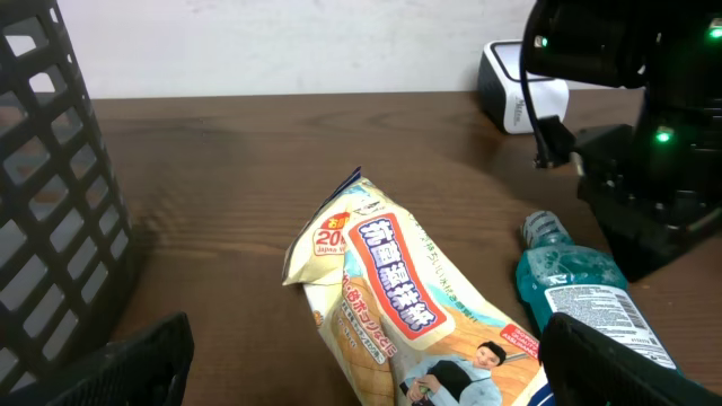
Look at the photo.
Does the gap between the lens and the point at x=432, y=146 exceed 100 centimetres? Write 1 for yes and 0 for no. 0
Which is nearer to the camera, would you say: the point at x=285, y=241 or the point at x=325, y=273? the point at x=325, y=273
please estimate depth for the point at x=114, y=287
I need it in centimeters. 24.6 centimetres
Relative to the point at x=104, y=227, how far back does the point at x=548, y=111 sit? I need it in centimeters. 22.4 centimetres
